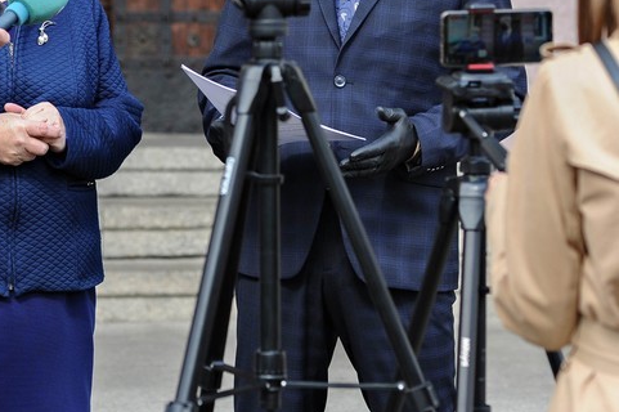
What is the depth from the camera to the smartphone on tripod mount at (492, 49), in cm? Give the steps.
Opposite edges: (460, 10), (460, 130)
Actual size parallel to the image plane ≈ 22.9 cm
Size in the image = 130 − 10 = 120 px
Focal length ≈ 2990 px
Depth = focal length × actual size / size in the image = 2990 × 22.9 / 120 = 570.6 cm
